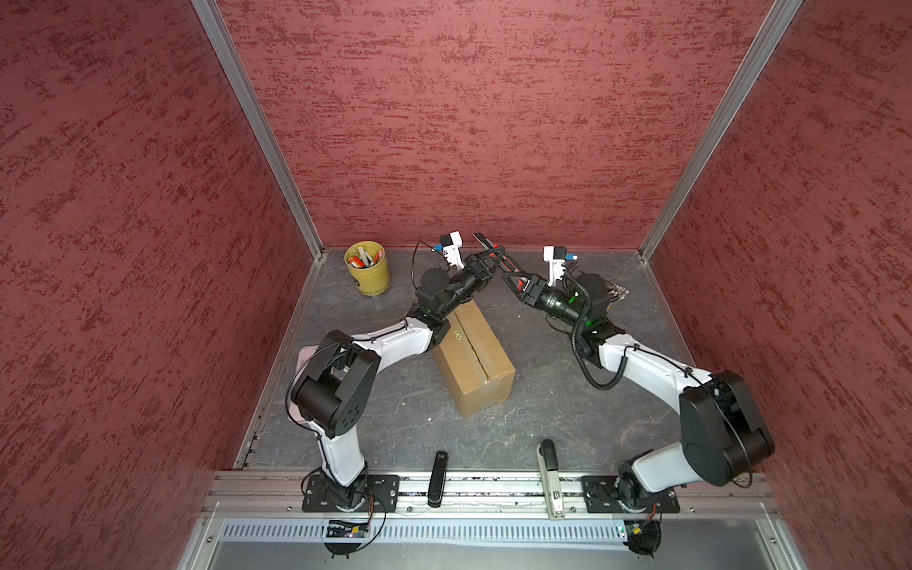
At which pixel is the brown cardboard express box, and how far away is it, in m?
(483, 375), 0.764 m
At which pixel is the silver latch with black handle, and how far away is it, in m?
(547, 451), 0.767 m
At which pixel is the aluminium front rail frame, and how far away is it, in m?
(738, 496), 0.771 m
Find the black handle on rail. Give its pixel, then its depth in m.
(435, 493), 0.720 m
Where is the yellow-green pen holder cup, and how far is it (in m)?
(366, 260), 1.052 m
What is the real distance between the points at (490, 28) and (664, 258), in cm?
89.0
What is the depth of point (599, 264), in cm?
120.1
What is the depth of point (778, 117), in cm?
74.9
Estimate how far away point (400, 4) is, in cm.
70.8
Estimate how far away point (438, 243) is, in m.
0.771
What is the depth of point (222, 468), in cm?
80.0
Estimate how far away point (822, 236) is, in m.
0.651
